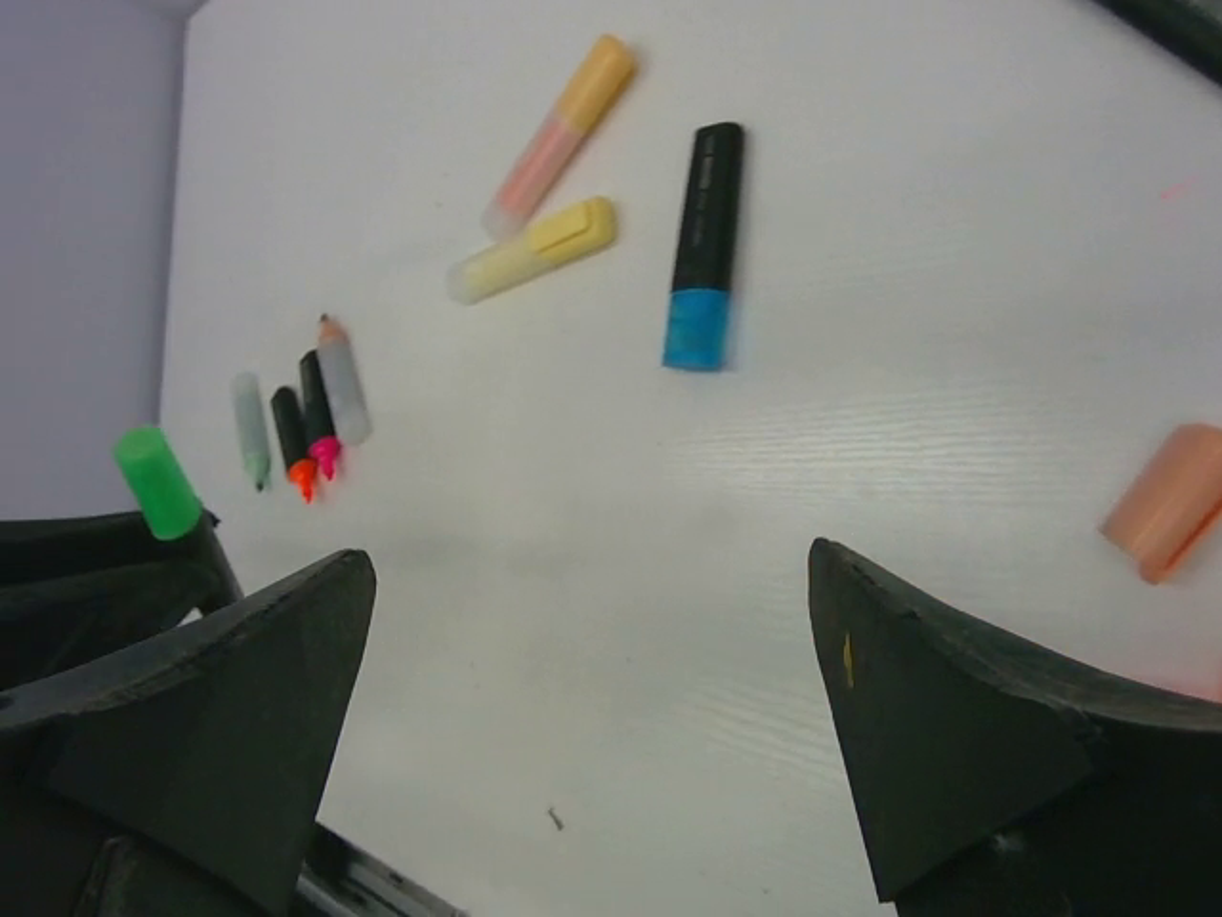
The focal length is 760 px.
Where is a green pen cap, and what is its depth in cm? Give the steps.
Pixel: (172, 507)
Endpoints: (133, 431), (184, 534)
Size in pixels = sqrt((184 - 133)^2 + (534 - 431)^2) = 115 px
True size: about 3.8 cm
Depth = focal length * true size / size in pixels = 760 * 3.8 / 115 = 25.1 cm
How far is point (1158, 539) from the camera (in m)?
0.201
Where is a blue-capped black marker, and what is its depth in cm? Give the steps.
Pixel: (697, 319)
Endpoints: (692, 370), (715, 125)
Size in pixels = sqrt((715 - 692)^2 + (370 - 125)^2) = 246 px
True size: about 10.4 cm
Depth = focal length * true size / size in pixels = 760 * 10.4 / 246 = 32.1 cm
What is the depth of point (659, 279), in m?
0.344
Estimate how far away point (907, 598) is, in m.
0.109
